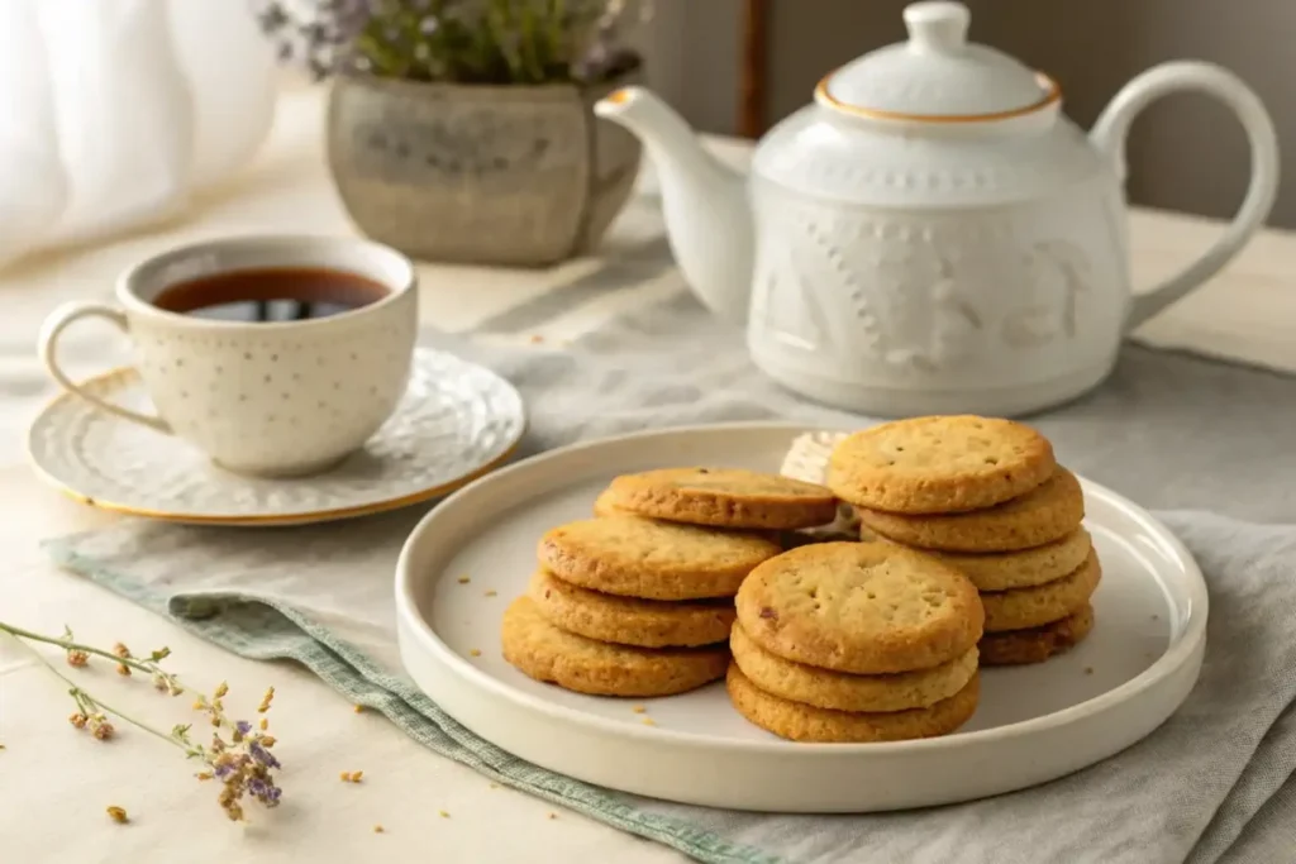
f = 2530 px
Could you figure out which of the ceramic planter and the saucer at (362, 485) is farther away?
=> the ceramic planter
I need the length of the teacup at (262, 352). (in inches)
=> 4.8 inches
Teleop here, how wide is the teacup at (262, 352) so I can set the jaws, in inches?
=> 3.1 inches
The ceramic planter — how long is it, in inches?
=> 5.0 inches
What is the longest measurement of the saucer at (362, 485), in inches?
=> 6.4 inches
